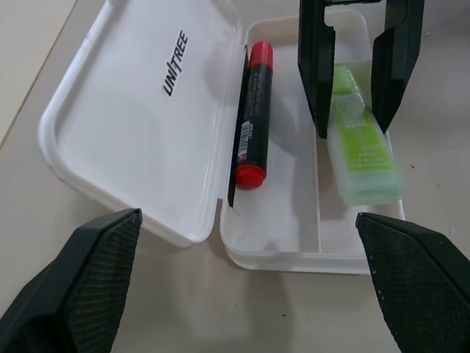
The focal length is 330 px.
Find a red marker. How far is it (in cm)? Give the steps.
Pixel: (251, 116)
Opposite edges: (244, 114), (268, 115)
Apparent size = sqrt((268 - 244)^2 + (115 - 114)^2) = 24 px
Physical size: about 1.6 cm
Distance from the camera = focal length * physical size / apparent size = 330 * 1.6 / 24 = 22.0 cm
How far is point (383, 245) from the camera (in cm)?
8.7
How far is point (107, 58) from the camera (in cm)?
14.0
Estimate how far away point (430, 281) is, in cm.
6.8
